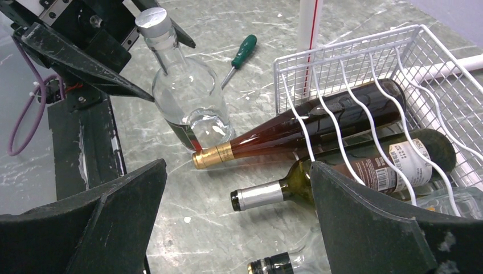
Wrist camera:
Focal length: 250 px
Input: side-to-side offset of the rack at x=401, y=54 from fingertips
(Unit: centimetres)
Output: Right by 22.5 centimetres.
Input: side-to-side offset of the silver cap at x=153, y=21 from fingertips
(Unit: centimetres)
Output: Left by 8.4 centimetres.
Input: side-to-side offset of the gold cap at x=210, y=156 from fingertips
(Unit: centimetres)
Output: Left by 4.9 centimetres.
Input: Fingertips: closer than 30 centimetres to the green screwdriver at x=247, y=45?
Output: No.
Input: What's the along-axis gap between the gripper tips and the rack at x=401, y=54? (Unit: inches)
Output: 9.1 inches.
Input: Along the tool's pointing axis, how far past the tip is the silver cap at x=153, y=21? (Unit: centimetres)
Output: 15.5 centimetres.
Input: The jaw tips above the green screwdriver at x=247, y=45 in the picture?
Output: No.
